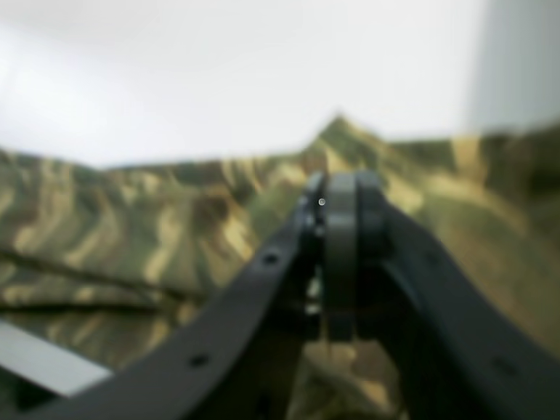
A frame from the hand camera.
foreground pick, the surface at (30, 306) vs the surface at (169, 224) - the surface at (169, 224)
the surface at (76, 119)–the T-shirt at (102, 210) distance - 10.0 centimetres
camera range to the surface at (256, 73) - 29.7 centimetres
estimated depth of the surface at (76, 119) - 37.5 centimetres
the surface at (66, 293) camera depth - 31.4 centimetres
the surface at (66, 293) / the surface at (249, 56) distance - 21.6 centimetres
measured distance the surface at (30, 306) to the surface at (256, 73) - 24.6 centimetres
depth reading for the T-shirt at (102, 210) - 32.4 centimetres
